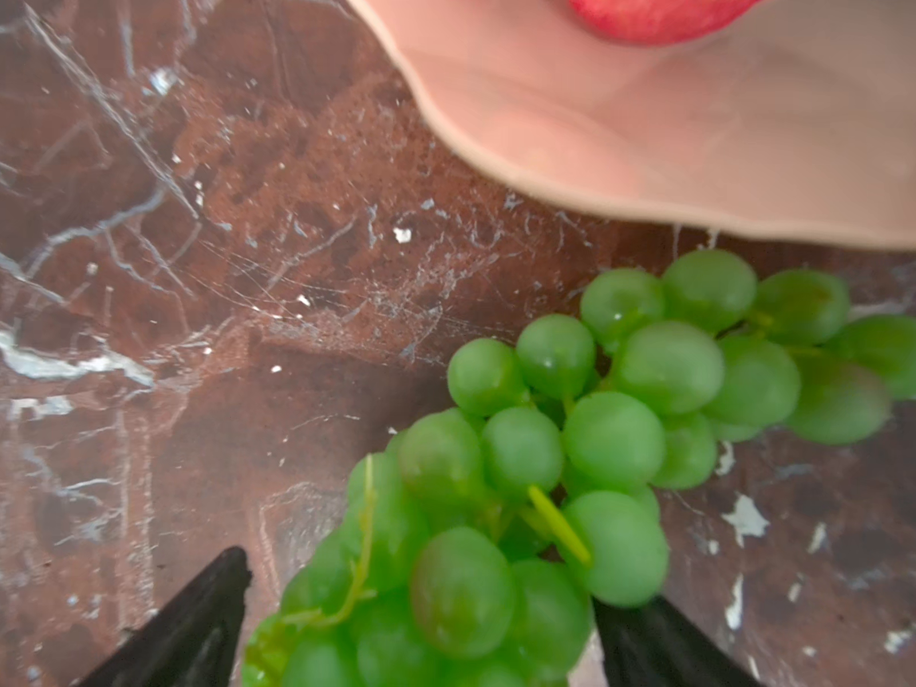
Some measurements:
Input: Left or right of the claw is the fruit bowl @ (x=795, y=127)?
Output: Right.
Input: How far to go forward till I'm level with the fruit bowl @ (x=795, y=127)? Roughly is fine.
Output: Around 0.03 m.
